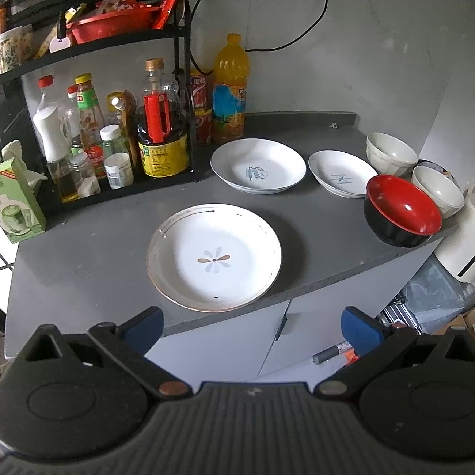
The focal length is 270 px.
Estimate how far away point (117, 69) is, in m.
0.46
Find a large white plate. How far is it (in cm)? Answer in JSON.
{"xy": [212, 258], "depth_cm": 41.4}
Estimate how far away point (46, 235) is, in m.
0.41
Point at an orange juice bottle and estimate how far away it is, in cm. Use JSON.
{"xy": [232, 63], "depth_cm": 49.4}
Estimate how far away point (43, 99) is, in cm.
37.2
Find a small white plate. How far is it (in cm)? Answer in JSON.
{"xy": [342, 172], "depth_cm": 60.6}
